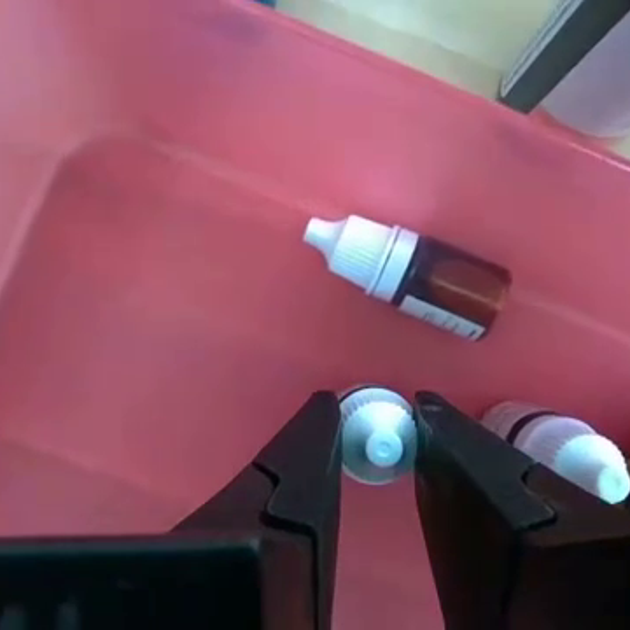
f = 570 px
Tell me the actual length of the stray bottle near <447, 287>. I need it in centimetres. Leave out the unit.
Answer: 5
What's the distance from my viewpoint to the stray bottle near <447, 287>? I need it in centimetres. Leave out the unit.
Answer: 13
